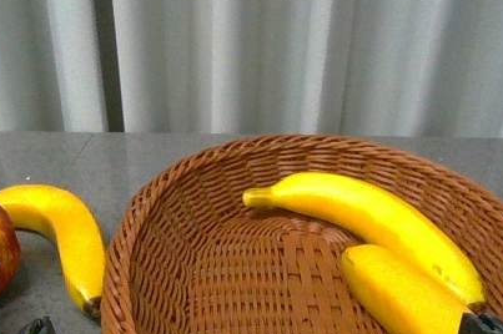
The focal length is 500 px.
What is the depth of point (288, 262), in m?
0.372
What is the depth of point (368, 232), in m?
0.373
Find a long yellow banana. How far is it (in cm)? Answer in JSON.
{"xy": [355, 205], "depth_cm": 38.4}
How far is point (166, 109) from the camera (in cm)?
66.6
